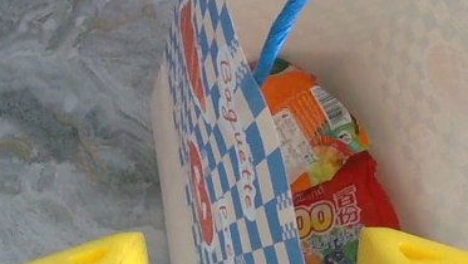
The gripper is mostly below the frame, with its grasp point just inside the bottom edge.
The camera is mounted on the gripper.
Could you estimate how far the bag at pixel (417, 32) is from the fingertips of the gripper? Distance is 25.5 centimetres.
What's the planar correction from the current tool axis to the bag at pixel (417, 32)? Move the gripper 10.7 centimetres to the right and 4.1 centimetres down.
